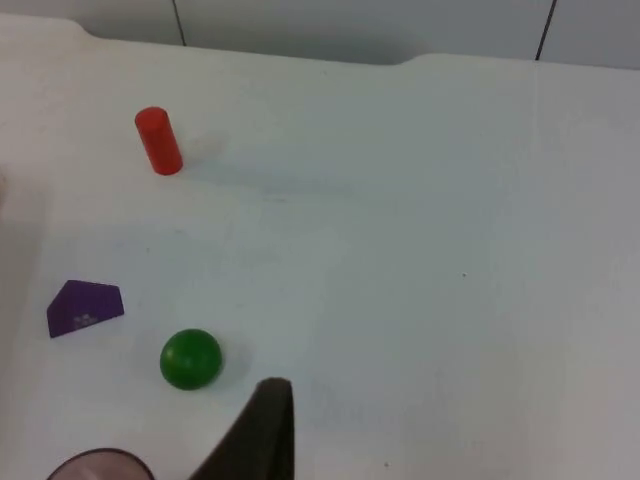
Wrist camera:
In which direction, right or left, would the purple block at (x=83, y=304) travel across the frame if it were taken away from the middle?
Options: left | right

left

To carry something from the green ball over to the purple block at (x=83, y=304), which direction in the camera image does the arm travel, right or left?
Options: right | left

left

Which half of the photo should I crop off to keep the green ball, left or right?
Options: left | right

right

